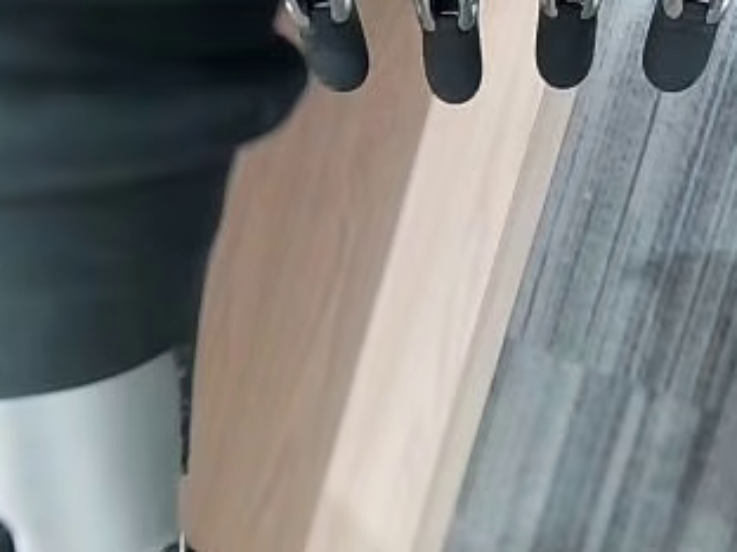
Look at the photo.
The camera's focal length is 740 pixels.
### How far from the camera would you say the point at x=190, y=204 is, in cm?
5.4 centimeters

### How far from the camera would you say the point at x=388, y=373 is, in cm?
70.4 centimeters

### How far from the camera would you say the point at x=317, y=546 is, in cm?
72.9 centimeters

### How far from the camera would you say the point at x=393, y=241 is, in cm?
71.0 centimeters

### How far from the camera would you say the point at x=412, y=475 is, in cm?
68.1 centimeters

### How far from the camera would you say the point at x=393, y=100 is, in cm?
72.1 centimeters

